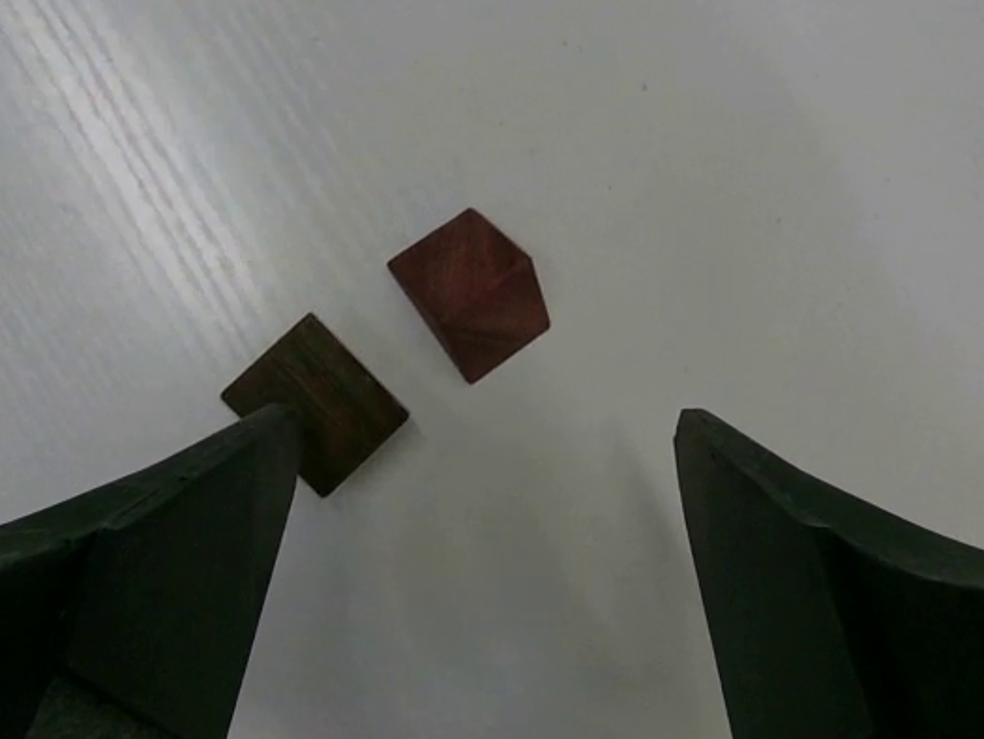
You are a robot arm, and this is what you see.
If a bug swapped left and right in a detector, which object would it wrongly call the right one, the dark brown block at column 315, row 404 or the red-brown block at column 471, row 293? The dark brown block
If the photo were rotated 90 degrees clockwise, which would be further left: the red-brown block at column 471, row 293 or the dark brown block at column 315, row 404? The dark brown block
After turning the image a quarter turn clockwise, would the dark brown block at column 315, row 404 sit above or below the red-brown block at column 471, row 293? Above
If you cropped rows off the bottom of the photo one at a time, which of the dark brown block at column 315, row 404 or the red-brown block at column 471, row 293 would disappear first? The dark brown block
